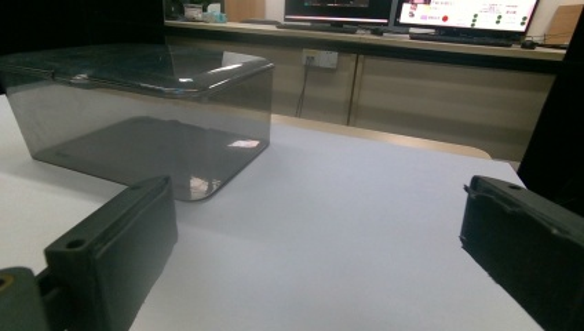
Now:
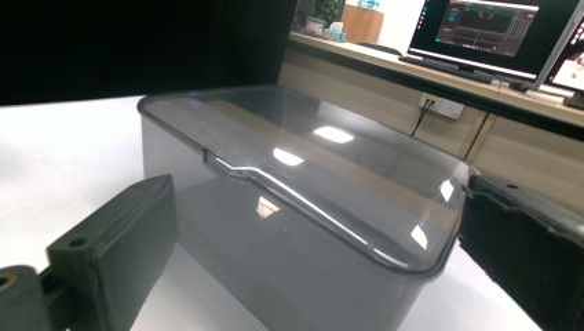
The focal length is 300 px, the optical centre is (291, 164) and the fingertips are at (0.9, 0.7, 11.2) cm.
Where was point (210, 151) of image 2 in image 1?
[55, 72]
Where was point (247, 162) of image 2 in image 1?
[85, 71]
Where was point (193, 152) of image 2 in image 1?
[45, 80]
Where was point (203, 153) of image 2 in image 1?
[51, 75]
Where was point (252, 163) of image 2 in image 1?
[89, 71]
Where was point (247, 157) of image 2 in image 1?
[85, 69]
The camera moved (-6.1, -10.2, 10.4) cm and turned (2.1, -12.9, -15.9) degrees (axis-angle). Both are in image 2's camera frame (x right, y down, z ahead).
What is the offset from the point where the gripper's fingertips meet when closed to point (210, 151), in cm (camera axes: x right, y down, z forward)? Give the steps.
Match in image 1: (55, 72)
Lens distortion: small
With the camera's turn undone = (55, 72) rotated by (-2.1, 12.9, 15.9) degrees = (177, 50)
Disparity in y = 50 - 151 = -101 px
Pixels from centre = 50 - 164 = -114 px
Depth = (focal length * move down - pixels from centre * move ahead) / disparity = (300 * (-10.2) - (-114) * 10.4) / (-101) = (-3060 - (-1185.6)) / (-101) = -1874.4 / (-101) = 18.6 cm
Right of the camera = (x - centre x) * depth / focal length = (210 - 291) * 18.6 / 300 = -5.0 cm
Down from the camera = (y - centre y) * depth / focal length = (151 - 164) * 18.6 / 300 = -0.8 cm
From the fingertips = (right, down, depth) - fingertips = (-5.0, -0.8, 18.6) - (0.9, 0.7, 11.2) = (-5.9, -1.5, 7.4) cm
Between the fingers? no
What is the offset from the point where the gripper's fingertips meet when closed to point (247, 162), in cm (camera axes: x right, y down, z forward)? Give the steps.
Match in image 1: (85, 71)
Lens distortion: small
With the camera's turn undone = (85, 71) rotated by (-2.1, 12.9, 15.9) degrees = (200, 54)
Disparity in y = 54 - 162 = -108 px
Pixels from centre = 54 - 164 = -110 px
Depth = (focal length * move down - pixels from centre * move ahead) / disparity = (300 * (-10.2) - (-110) * 10.4) / (-108) = (-3060 - (-1144)) / (-108) = -1916 / (-108) = 17.7 cm
Right of the camera = (x - centre x) * depth / focal length = (247 - 291) * 17.7 / 300 = -2.6 cm
Down from the camera = (y - centre y) * depth / focal length = (162 - 164) * 17.7 / 300 = -0.1 cm
From the fingertips = (right, down, depth) - fingertips = (-2.6, -0.1, 17.7) - (0.9, 0.7, 11.2) = (-3.5, -0.8, 6.5) cm
Between the fingers? no
